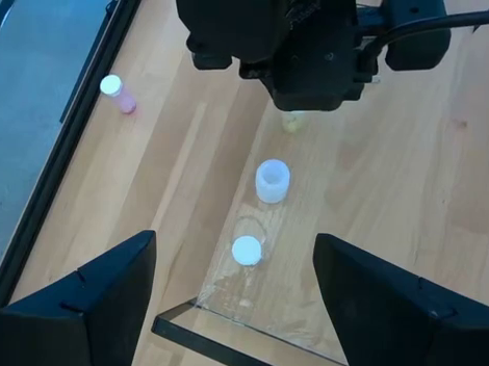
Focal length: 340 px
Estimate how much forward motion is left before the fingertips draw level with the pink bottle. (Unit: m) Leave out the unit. 0.343
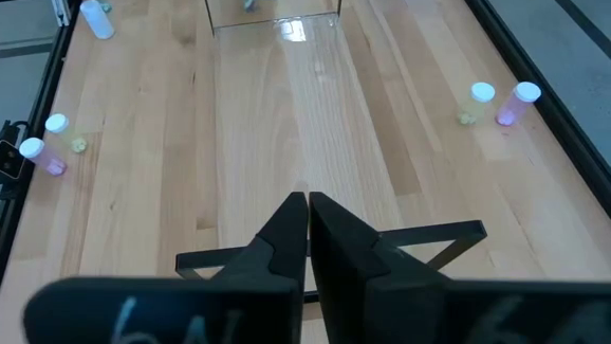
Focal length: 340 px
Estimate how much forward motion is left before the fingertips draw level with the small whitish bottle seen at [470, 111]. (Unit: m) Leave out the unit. 0.347
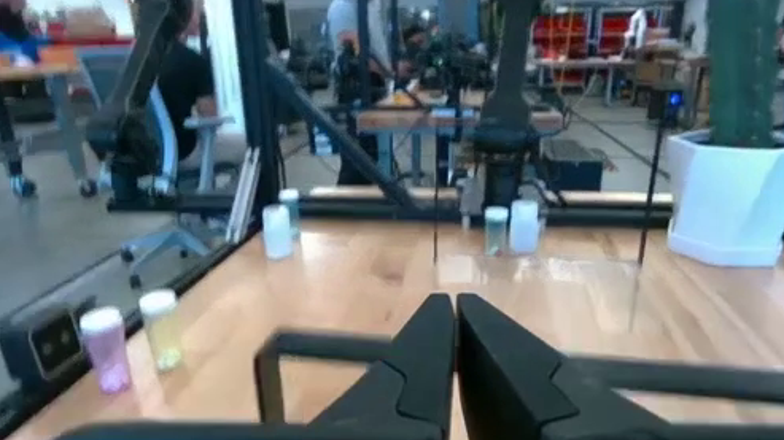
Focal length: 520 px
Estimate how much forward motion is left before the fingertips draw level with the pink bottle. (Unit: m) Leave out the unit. 0.236
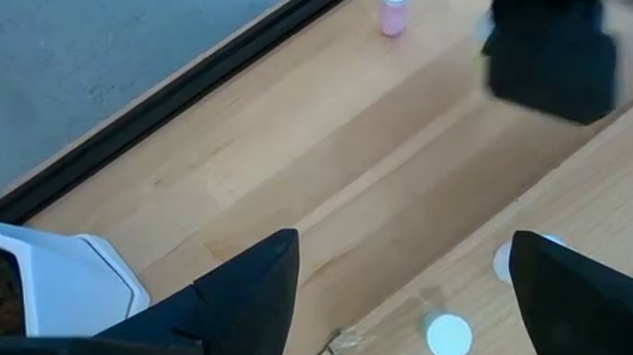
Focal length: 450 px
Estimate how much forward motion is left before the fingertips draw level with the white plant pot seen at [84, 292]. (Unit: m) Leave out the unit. 0.153
